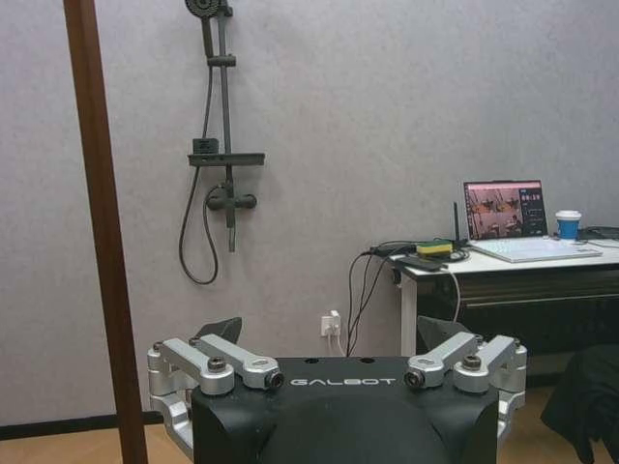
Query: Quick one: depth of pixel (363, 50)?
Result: approximately 1.50 metres
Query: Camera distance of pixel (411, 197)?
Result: approximately 1.61 metres
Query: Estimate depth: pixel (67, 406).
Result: approximately 1.58 metres
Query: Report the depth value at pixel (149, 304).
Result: approximately 1.55 metres
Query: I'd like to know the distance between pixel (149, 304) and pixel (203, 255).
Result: approximately 0.30 metres
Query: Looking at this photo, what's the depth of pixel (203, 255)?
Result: approximately 1.55 metres
